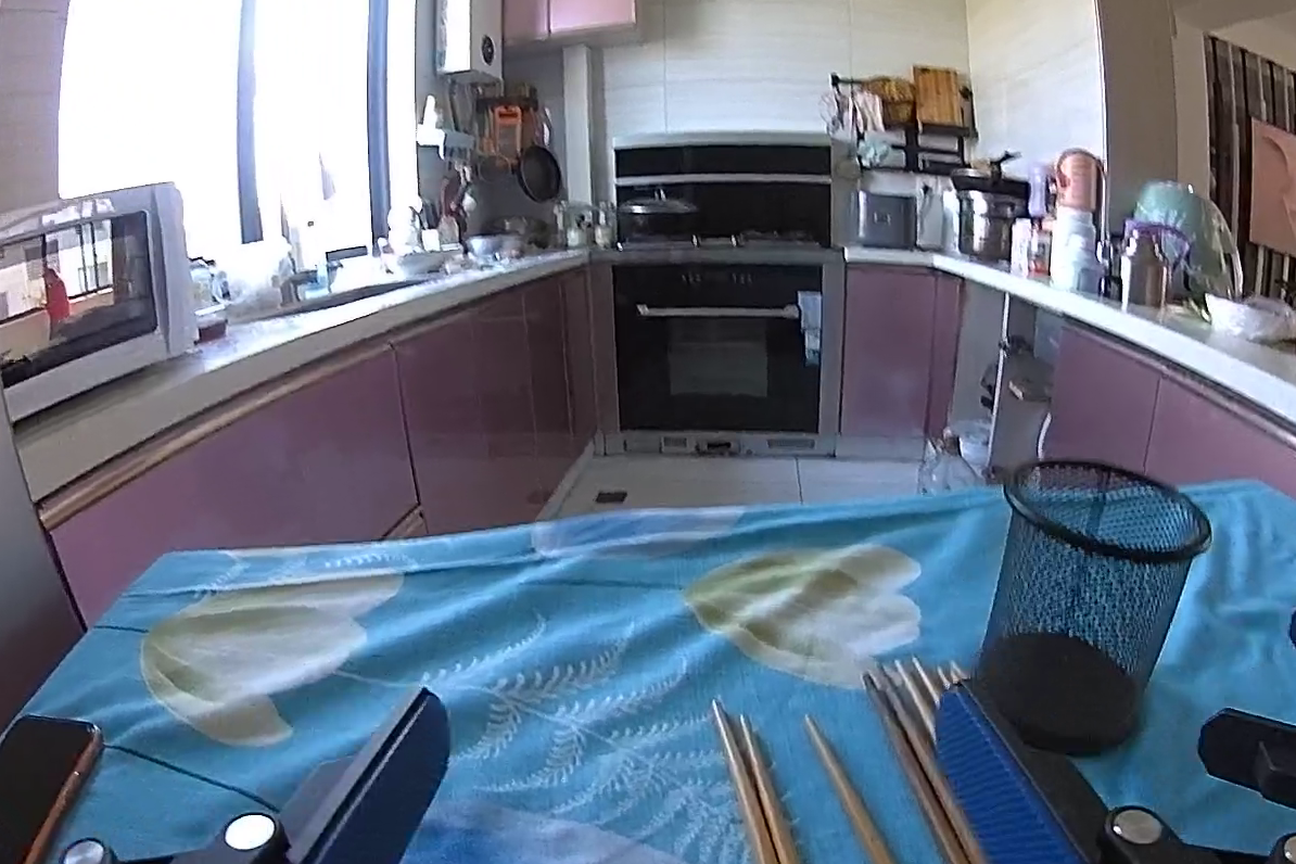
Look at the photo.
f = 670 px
The span of the oven at <728, 343> from edge to edge is 3 ft.
In this image, the depth of the oven at <728, 343> is roughly 8 ft.
